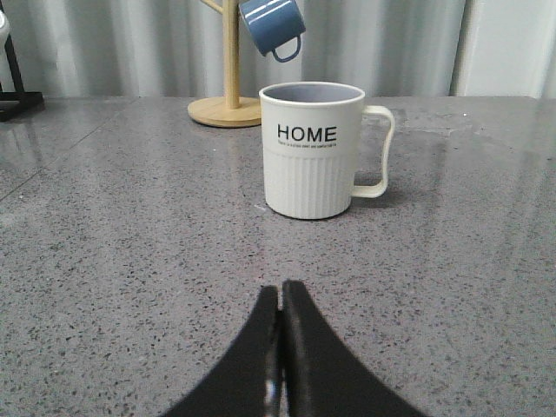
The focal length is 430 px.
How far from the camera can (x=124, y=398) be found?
0.657 ft

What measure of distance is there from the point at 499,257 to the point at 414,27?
545 mm

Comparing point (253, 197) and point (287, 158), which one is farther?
point (253, 197)

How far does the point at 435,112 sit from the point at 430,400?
537 mm

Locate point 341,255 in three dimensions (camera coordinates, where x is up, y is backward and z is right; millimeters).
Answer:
(-41, -305, 47)

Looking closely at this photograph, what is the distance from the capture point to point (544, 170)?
0.446 meters

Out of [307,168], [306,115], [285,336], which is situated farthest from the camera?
[307,168]

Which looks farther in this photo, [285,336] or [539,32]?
[539,32]

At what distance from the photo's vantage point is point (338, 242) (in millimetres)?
321

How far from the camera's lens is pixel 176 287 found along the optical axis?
0.272m

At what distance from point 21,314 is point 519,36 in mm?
777

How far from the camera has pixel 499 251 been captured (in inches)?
12.25

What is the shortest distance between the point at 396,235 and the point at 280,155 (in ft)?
0.358

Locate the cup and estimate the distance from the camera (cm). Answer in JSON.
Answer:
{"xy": [314, 150], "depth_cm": 31.9}

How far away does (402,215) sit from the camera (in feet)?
1.177

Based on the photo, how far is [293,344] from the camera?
0.085m

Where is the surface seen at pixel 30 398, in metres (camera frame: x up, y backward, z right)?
(-0.093, -0.200, -0.113)

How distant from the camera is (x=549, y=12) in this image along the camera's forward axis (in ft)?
2.227
